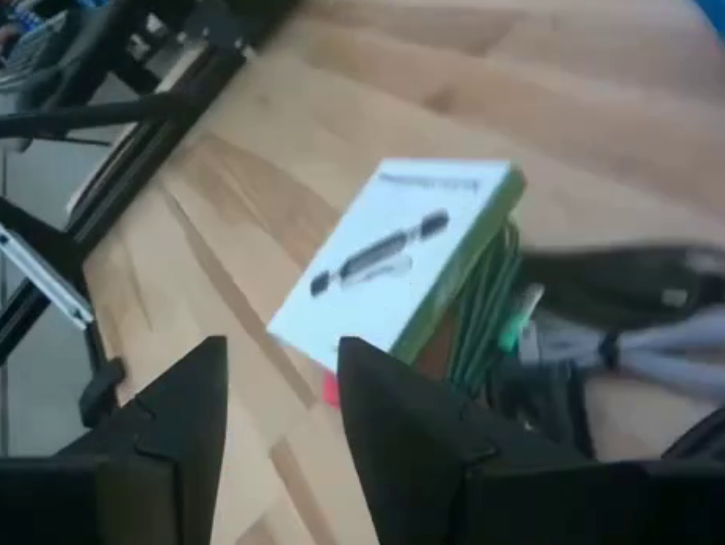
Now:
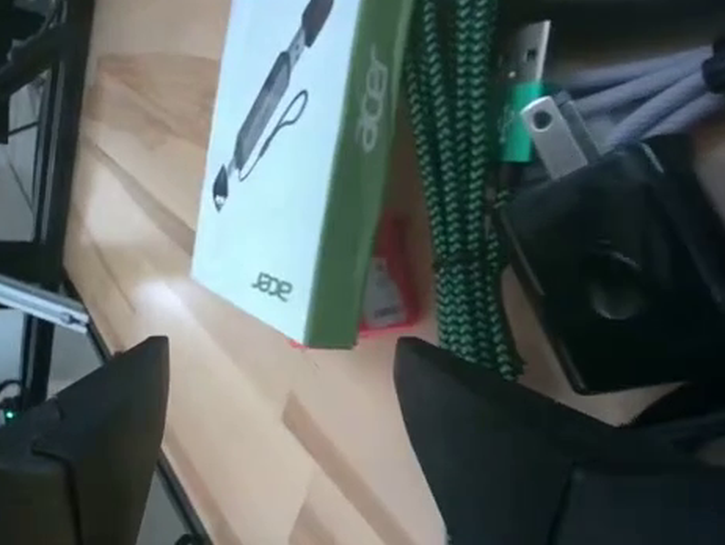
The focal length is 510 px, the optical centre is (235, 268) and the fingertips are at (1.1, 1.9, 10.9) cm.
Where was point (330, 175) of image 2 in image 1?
[413, 311]
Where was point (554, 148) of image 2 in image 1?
[527, 351]
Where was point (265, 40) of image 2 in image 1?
[390, 218]
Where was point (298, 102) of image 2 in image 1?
[405, 264]
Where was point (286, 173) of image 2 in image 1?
[381, 296]
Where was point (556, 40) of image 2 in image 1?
[545, 296]
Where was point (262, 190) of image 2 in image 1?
[359, 299]
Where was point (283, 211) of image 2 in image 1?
[371, 316]
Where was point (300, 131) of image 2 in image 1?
[399, 279]
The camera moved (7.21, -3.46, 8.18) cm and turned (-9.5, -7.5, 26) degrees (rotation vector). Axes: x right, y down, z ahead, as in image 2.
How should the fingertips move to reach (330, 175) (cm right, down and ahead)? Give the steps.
Match in image 1: (413, 311)
Lens distortion: small
With the camera's turn undone = (413, 311) rotated by (9.5, 7.5, -26) degrees = (474, 125)
Shift in x = 474 − 330 = 144 px
Pixels from centre = 474 − 235 = 239 px
Depth = (focal length × move right − pixels from centre × move ahead) ÷ shift = (510 × 7.21 − 239 × 8.18) ÷ 144 = (3677.1 − 1955.02) ÷ 144 = 1722.08 ÷ 144 = 12.0 cm
Right of the camera = (x − centre x) × depth ÷ focal length = (330 − 235) × 12.0 ÷ 510 = 2.2 cm
Down from the camera = (y − centre y) × depth ÷ focal length = (175 − 268) × 12.0 ÷ 510 = -2.2 cm
Offset = (right, down, depth) − fingertips = (2.2, -2.2, 12.0) − (1.1, 1.9, 10.9) = (1.1, -4.1, 1.1) cm
Between the fingers? no
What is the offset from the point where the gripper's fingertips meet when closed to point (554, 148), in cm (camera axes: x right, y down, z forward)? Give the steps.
Match in image 1: (527, 351)
Lens distortion: small
With the camera's turn undone = (527, 351) rotated by (9.5, 7.5, -26) degrees = (613, 107)
Shift in x = 613 − 554 = 59 px
Pixels from centre = 613 − 235 = 378 px
Depth = (focal length × move right − pixels from centre × move ahead) ÷ shift = (510 × 7.21 − 378 × 8.18) ÷ 59 = (3677.1 − 3092.04) ÷ 59 = 585.06 ÷ 59 = 9.9 cm
Right of the camera = (x − centre x) × depth ÷ focal length = (554 − 235) × 9.9 ÷ 510 = 6.2 cm
Down from the camera = (y − centre y) × depth ÷ focal length = (148 − 268) × 9.9 ÷ 510 = -2.3 cm
Offset = (right, down, depth) − fingertips = (6.2, -2.3, 9.9) − (1.1, 1.9, 10.9) = (5.1, -4.2, -1.0) cm
Between the fingers? no
